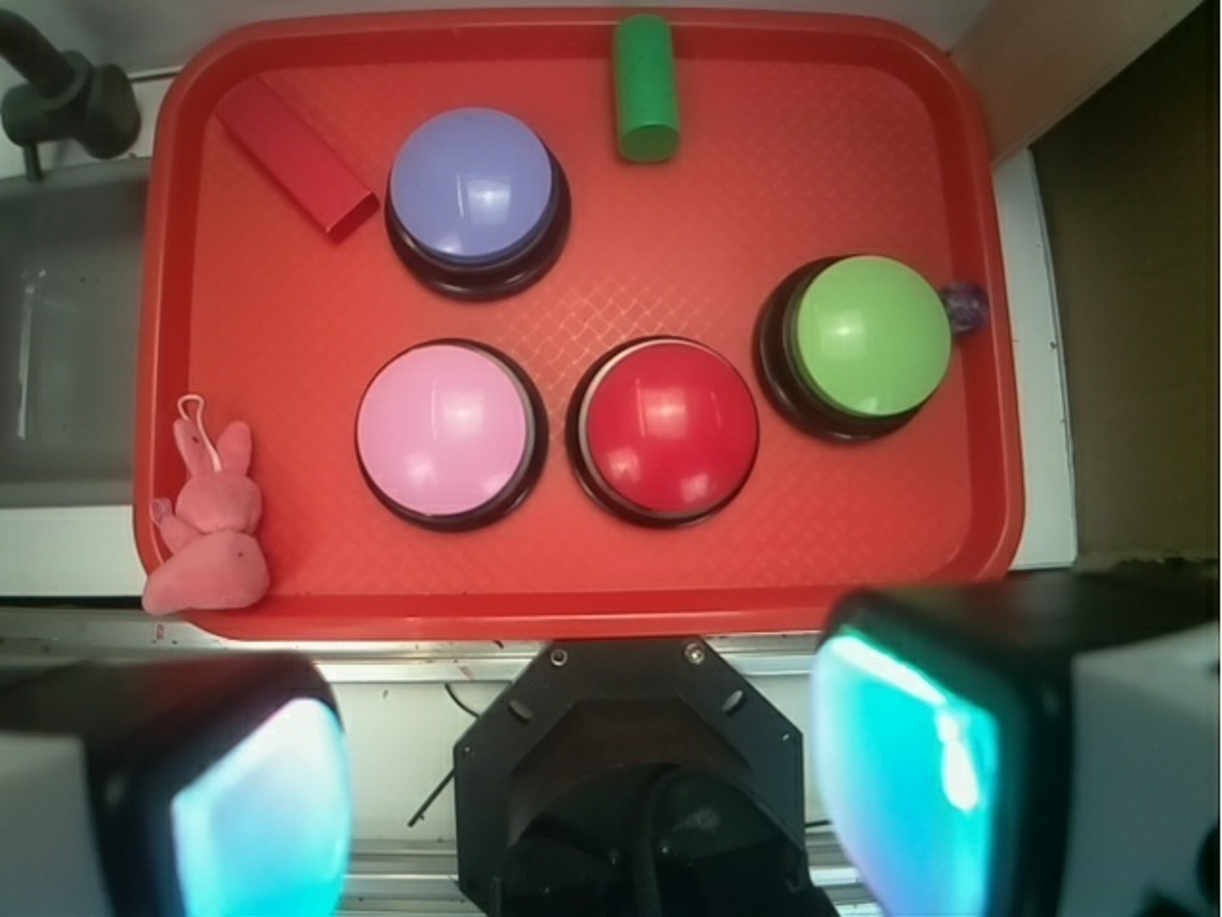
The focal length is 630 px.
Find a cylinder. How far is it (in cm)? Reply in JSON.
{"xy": [648, 86], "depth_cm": 29.3}
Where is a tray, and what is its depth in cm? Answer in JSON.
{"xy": [575, 595], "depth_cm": 29.8}
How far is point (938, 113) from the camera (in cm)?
30.7
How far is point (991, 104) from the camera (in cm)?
29.4
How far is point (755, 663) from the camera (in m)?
0.300
